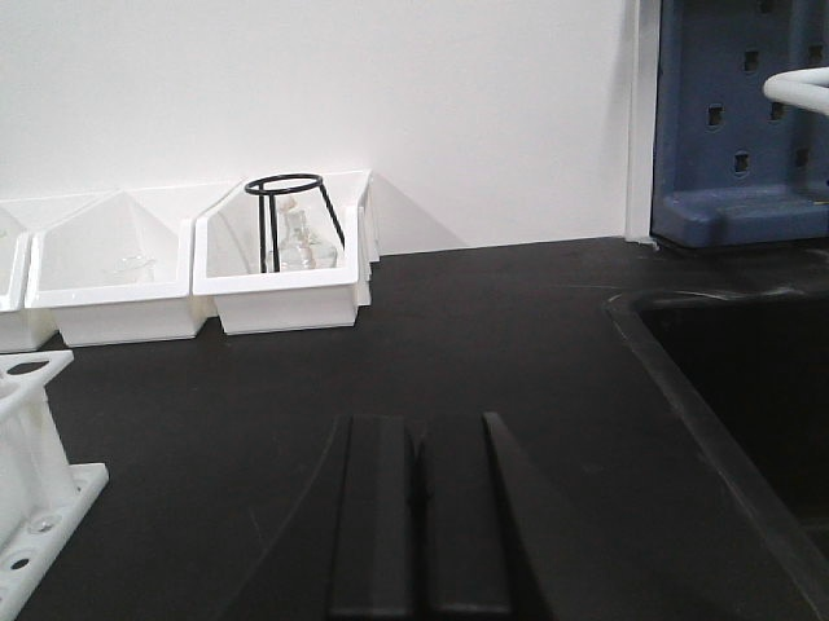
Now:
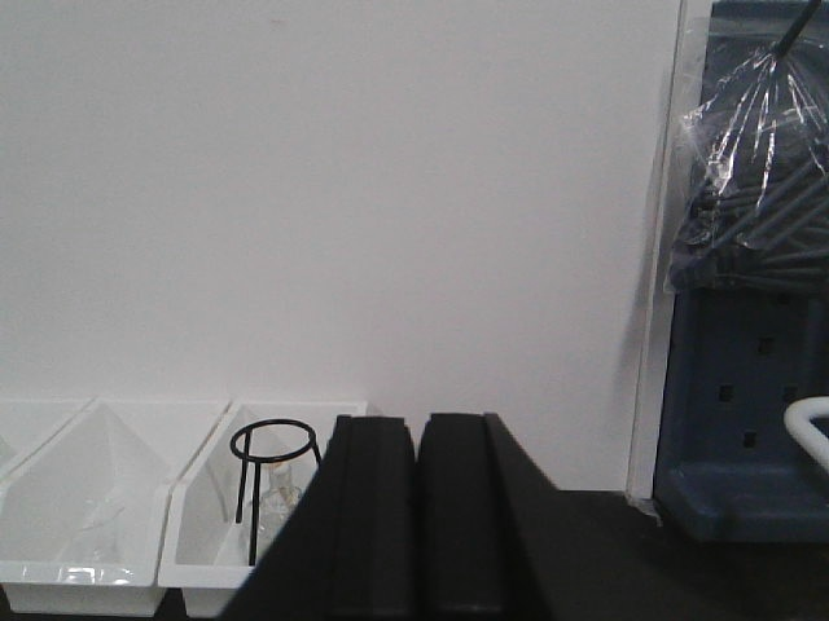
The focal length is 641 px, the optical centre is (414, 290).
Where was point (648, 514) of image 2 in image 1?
[646, 243]
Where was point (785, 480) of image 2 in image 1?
[776, 194]
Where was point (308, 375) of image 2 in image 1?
[312, 148]
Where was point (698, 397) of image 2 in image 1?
[689, 122]
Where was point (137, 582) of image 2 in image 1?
[174, 294]
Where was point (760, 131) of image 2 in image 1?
out of view
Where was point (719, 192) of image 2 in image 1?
out of view
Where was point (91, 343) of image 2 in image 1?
[103, 134]
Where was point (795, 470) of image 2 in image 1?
[786, 186]
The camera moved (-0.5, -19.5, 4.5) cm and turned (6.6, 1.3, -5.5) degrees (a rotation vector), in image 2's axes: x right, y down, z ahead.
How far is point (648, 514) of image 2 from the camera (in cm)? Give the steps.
In image 1: (646, 243)
Lens distortion: small
With the camera's turn undone = (646, 243) rotated by (-6.6, -1.3, 5.5) degrees = (630, 338)
Shift in y = 338 - 514 = -176 px
Pixels from centre = 338 - 290 = 48 px
Depth = (focal length * move down - pixels from centre * move ahead) / shift = (641 * (-19.5) - 48 * 4.5) / (-176) = (-12499.5 - 216) / (-176) = -12715.5 / (-176) = 72.2 cm
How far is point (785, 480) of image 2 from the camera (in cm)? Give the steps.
In image 1: (776, 194)
Lens distortion: small
With the camera's turn undone = (776, 194) rotated by (-6.6, -1.3, 5.5) degrees = (758, 303)
Shift in y = 303 - 480 = -177 px
Pixels from centre = 303 - 290 = 13 px
Depth = (focal length * move down - pixels from centre * move ahead) / shift = (641 * (-19.5) - 13 * 4.5) / (-177) = (-12499.5 - 58.5) / (-177) = -12558 / (-177) = 70.9 cm
